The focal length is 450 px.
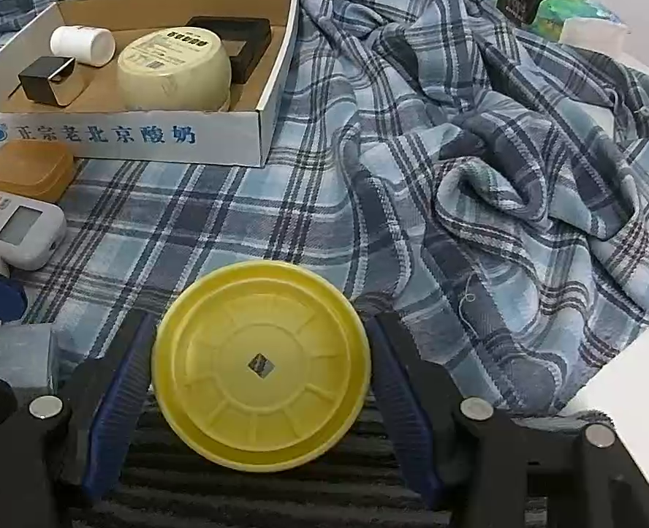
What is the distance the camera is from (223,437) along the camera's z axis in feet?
0.353

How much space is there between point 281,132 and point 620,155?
0.201m

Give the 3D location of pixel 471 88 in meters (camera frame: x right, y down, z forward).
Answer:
(0.105, -0.117, 0.283)

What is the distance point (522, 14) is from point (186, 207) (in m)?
0.348

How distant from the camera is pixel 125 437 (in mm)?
85

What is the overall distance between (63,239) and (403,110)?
219 millimetres

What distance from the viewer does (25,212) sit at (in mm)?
202

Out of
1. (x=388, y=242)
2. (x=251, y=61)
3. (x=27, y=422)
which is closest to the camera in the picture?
(x=27, y=422)

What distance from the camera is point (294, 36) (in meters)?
0.287

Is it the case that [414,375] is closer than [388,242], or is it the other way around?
[414,375]

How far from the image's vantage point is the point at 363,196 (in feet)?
0.670

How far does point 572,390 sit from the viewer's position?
17.5 cm

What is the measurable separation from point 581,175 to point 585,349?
97mm

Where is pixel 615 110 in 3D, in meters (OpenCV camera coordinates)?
(0.247, -0.113, 0.300)

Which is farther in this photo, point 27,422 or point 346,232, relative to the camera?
point 346,232

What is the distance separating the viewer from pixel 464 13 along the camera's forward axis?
26.2cm

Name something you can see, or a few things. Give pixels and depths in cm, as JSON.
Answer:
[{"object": "white bottle", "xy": [82, 44], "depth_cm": 29.1}, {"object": "white remote control", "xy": [6, 221], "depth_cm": 19.7}, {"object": "tissue pack", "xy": [550, 6], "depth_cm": 31.0}, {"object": "cream round tin", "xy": [174, 68], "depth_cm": 22.4}, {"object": "yellow round lid", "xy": [262, 364], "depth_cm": 12.0}, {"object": "amber plastic case", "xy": [29, 168], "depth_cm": 22.0}]

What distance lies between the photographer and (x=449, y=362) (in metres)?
0.185
